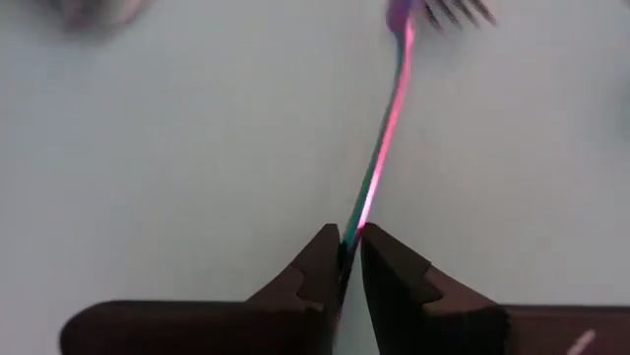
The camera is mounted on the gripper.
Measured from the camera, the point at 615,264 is 10.8 centimeters away.
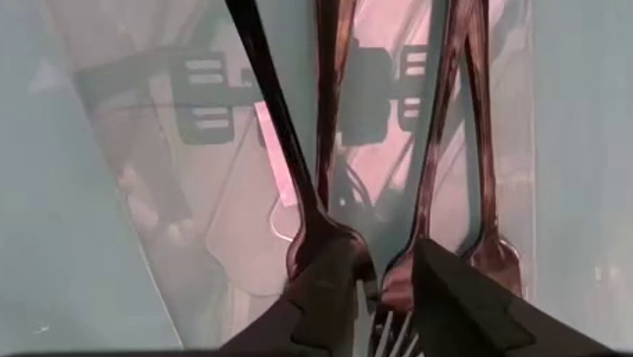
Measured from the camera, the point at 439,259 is 9.2 centimeters away.
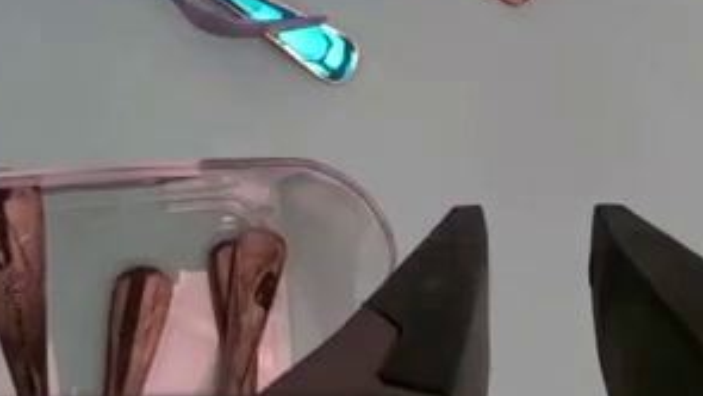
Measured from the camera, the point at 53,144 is 28.8 centimeters away.
